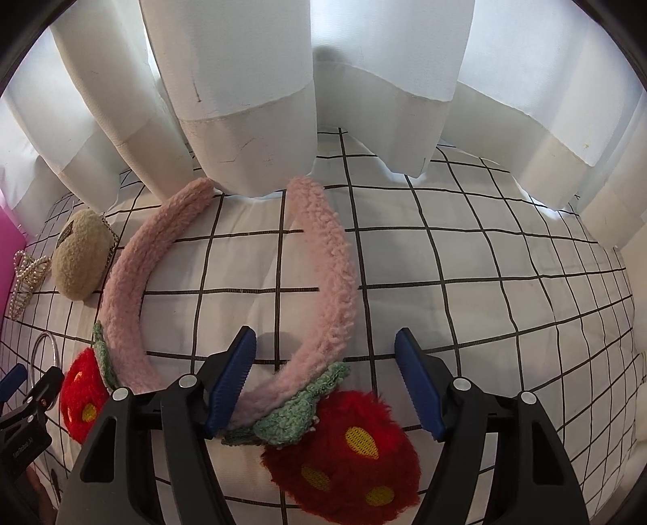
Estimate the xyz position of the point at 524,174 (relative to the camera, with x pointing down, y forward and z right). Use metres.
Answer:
(-0.098, 0.169, 0.193)

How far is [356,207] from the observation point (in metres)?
0.161

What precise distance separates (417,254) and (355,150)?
10.8 cm

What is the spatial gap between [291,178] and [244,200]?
37mm

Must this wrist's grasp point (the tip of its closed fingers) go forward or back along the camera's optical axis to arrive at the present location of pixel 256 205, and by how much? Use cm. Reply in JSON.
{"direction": "forward", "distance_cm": 3.3}

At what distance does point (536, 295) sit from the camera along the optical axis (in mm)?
130

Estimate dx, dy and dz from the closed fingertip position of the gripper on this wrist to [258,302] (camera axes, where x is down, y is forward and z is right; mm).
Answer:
(-22, 1, -37)

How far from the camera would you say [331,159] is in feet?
0.608

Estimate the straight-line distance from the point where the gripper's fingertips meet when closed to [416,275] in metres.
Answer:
0.064

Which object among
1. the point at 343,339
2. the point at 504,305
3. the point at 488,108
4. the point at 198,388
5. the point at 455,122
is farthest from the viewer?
the point at 455,122

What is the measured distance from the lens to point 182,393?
6.4 centimetres

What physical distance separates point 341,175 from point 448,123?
126mm

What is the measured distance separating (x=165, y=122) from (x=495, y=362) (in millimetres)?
265

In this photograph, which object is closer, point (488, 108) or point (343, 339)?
point (343, 339)

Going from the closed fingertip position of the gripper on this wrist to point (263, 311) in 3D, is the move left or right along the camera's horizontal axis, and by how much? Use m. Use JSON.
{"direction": "left", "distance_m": 0.034}

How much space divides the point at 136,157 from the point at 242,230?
9.9 centimetres

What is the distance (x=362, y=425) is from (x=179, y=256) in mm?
145

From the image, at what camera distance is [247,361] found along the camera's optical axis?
0.101 meters

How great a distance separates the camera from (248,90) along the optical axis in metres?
0.097

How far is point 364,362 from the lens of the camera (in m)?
0.115

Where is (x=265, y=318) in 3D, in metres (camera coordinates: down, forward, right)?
(0.023, 0.126, -0.031)

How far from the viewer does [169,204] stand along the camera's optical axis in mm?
137

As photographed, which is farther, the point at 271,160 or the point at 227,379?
the point at 271,160

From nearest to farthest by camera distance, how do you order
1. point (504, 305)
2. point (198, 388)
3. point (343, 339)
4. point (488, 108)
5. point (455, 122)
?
point (198, 388) < point (343, 339) < point (504, 305) < point (488, 108) < point (455, 122)

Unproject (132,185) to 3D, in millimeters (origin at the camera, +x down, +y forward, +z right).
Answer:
(-89, 180, -191)

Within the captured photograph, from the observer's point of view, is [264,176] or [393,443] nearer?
[393,443]

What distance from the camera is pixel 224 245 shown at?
0.483 feet
